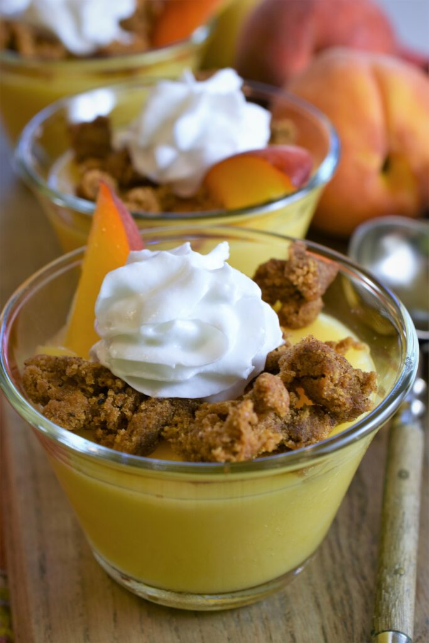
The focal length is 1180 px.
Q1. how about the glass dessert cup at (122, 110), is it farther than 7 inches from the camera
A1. Yep

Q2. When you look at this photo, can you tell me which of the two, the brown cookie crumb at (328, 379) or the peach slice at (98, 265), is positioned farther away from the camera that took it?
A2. The peach slice

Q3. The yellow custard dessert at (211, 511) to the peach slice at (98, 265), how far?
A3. 2.7 inches

